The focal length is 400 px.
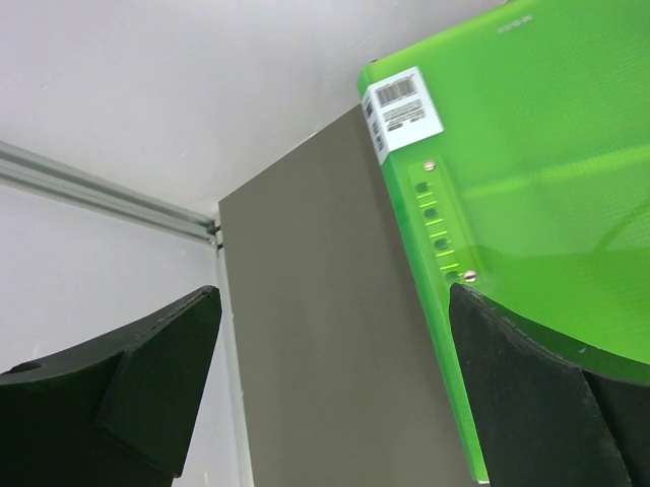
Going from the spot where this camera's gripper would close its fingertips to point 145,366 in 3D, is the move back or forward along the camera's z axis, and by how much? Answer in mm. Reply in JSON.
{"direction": "back", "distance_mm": 57}

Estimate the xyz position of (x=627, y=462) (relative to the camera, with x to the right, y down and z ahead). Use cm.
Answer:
(4.6, 3.4, 6.1)

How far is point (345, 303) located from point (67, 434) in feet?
1.146

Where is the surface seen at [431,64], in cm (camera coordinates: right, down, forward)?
(7.4, -13.2, 28.9)

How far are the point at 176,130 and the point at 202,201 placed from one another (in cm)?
14.4

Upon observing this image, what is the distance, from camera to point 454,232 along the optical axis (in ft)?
0.831

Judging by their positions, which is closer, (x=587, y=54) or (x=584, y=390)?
(x=584, y=390)

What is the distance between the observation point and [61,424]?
0.064 meters

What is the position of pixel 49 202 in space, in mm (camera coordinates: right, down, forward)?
(-315, -47, 440)

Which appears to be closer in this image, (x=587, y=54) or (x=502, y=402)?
(x=502, y=402)

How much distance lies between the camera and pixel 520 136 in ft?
0.830

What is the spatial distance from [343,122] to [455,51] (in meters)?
0.201

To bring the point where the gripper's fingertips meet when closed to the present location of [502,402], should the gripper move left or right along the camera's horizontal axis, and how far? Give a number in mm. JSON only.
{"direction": "right", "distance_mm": 43}

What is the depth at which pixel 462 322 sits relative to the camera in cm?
13.2

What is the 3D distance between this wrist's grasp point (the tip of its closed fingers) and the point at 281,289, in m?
0.322

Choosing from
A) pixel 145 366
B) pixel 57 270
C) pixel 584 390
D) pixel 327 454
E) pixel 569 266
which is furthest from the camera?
pixel 57 270

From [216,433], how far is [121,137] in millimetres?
363

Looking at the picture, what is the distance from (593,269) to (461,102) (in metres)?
0.137

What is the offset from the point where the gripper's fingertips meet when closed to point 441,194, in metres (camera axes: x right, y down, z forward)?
(0.072, -0.052, 0.113)

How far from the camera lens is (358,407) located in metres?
0.373

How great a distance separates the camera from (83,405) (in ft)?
0.228

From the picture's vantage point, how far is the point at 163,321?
0.105 m

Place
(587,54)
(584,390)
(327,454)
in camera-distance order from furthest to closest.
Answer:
(327,454), (587,54), (584,390)

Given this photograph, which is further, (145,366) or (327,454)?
(327,454)

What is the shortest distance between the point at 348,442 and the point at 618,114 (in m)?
0.334

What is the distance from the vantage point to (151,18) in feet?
1.081

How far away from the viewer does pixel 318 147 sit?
0.485 metres
